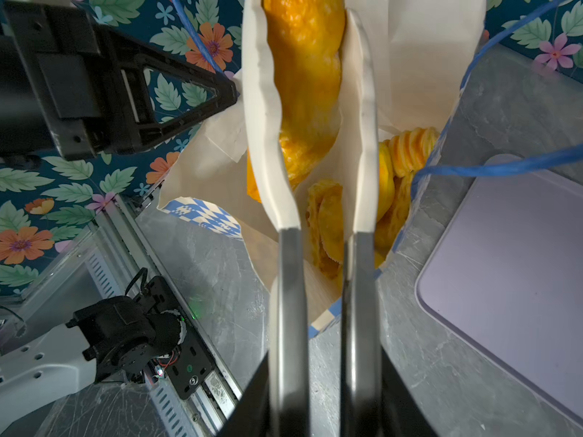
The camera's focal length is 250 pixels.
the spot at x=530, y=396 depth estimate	28.1 centimetres
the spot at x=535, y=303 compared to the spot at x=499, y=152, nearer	the spot at x=535, y=303
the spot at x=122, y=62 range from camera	16.1 centimetres
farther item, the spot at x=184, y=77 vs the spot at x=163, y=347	the spot at x=163, y=347
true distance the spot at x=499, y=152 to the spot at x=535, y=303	21.9 centimetres
